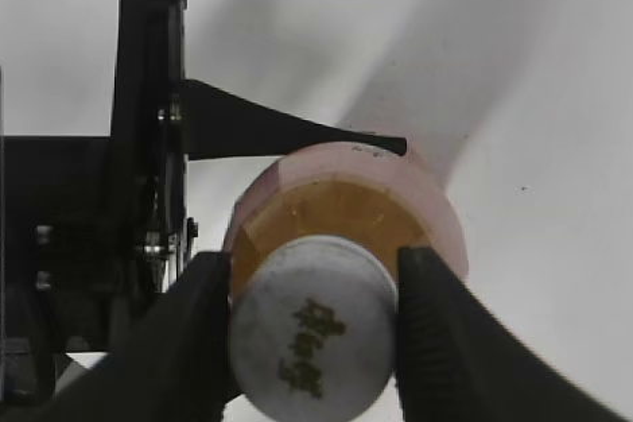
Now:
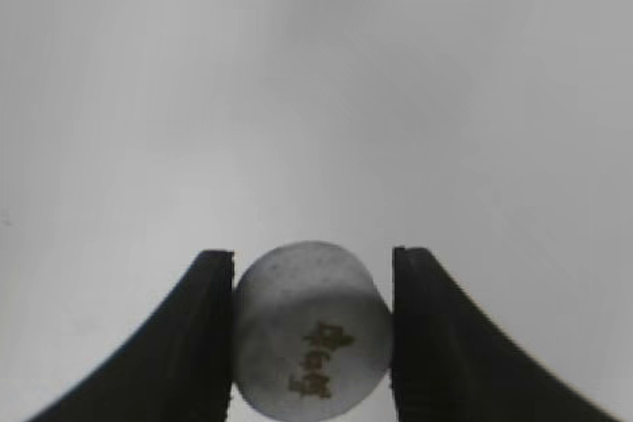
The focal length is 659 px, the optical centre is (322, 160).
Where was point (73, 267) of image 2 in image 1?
[567, 239]
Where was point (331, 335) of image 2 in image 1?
moved
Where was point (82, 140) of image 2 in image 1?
[613, 112]
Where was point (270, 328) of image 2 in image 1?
moved
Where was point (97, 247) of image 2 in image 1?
[598, 225]
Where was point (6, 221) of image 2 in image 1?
[511, 176]
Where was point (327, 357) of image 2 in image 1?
moved
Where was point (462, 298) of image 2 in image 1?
on the gripper
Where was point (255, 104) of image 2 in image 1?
out of view
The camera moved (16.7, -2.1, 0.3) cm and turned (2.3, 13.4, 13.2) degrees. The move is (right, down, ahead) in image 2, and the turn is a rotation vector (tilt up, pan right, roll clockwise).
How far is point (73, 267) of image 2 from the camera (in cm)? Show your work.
In image 1: (567, 239)
Lens distortion: small
Corrected for the turn = (567, 239) rotated by (-2.3, -13.4, -13.2) degrees = (418, 223)
Parallax in x = 418 - 73 = 345 px
Pixels from centre = 418 - 322 = 96 px
Depth = (focal length * move right - pixels from centre * move ahead) / parallax = (659 * 16.7 - 96 * 0.3) / 345 = (11005.3 - 28.8) / 345 = 10976.5 / 345 = 31.8 cm
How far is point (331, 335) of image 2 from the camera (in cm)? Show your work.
In image 1: it moved, so can't triangulate
Estimated depth ~ 10.8 cm
